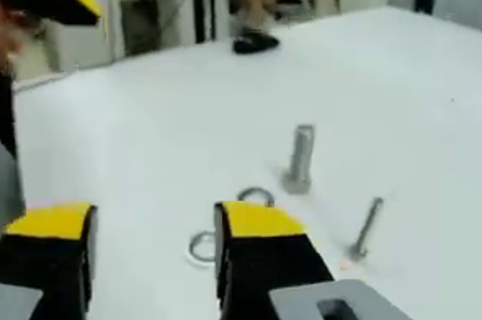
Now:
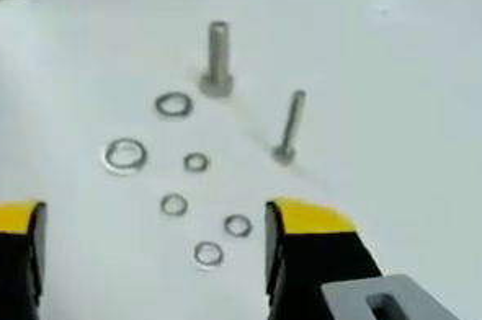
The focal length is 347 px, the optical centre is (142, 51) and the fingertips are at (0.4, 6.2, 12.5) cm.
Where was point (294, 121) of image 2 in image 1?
[371, 224]
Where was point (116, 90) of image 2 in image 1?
[195, 179]
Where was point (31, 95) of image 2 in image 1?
[112, 176]
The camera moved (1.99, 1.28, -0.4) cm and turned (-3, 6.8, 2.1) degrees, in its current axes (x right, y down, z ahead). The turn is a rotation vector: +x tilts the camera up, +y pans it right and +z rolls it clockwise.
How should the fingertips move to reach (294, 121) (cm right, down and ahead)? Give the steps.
Match in image 1: (371, 224)
Lens distortion: too large to triangulate
Depth by eye: about 21.8 cm
Right of the camera: about 10.5 cm
Down from the camera: about 4.8 cm
From the fingertips = (right, down, depth) - fingertips = (10.5, 4.8, 21.8) - (0.4, 6.2, 12.5) = (10.1, -1.4, 9.3) cm
Between the fingers? no
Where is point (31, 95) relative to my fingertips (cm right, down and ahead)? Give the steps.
Match in image 1: (112, 176)
Lens distortion: too large to triangulate
Depth by eye: about 33.4 cm
Right of the camera: about -11.1 cm
Down from the camera: about 4.5 cm
From the fingertips = (right, down, depth) - fingertips = (-11.1, 4.5, 33.4) - (0.4, 6.2, 12.5) = (-11.5, -1.7, 20.9) cm
Between the fingers? no
